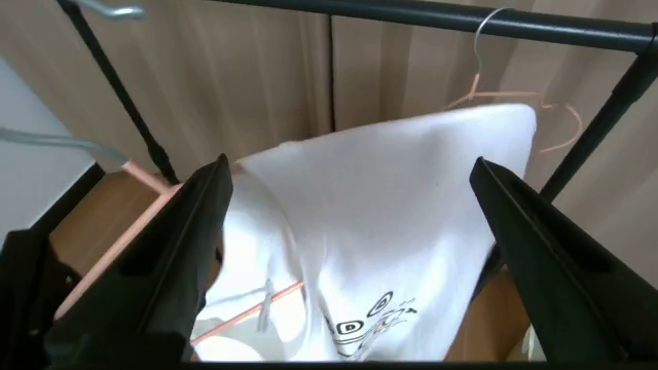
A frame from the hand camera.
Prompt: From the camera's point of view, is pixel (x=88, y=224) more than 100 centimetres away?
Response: yes

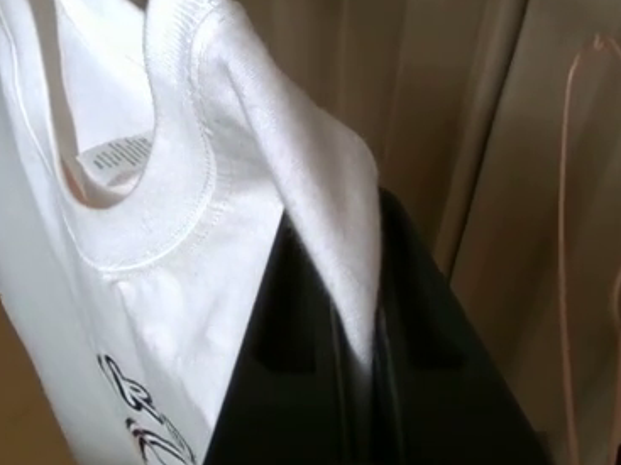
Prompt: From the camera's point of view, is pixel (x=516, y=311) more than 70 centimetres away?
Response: yes

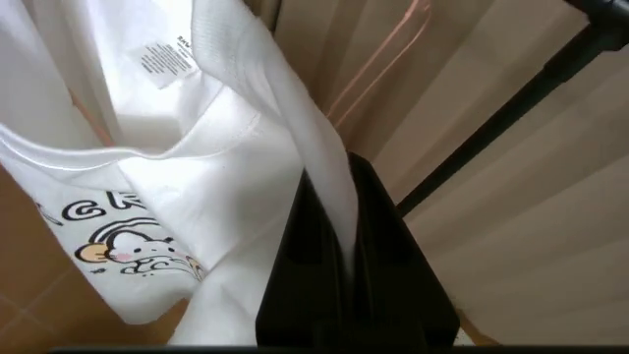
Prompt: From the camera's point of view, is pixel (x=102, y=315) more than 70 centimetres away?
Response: yes

